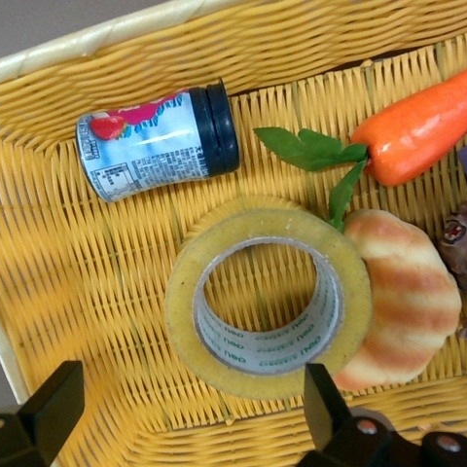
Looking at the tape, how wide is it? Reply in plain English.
My estimate is 4.4 in.
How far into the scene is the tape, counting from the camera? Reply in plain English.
The camera is 8.6 in from the tape.
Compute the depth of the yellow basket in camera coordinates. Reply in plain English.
Depth: 9.7 in.
